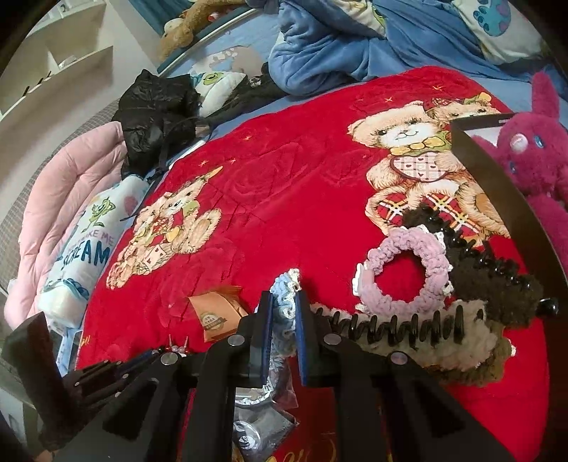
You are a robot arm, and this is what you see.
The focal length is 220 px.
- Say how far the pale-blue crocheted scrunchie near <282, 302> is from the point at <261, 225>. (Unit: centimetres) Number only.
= 14.6
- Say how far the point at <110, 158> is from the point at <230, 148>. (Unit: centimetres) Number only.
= 81.0
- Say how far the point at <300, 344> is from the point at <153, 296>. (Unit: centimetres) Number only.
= 26.1
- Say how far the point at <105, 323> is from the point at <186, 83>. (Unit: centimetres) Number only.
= 118.0
